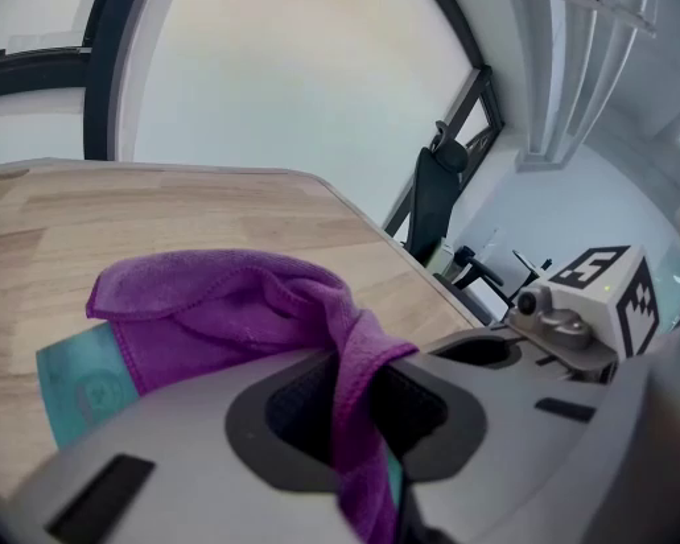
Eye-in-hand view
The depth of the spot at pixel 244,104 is 0.502 meters.
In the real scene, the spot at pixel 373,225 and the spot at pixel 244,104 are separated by 0.616 meters, point to point.
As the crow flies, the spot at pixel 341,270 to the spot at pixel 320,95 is 0.780 meters.
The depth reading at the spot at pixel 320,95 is 0.606 meters.
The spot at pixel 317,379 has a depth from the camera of 0.084 meters.
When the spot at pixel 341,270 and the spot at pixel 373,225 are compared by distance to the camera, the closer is the spot at pixel 341,270.
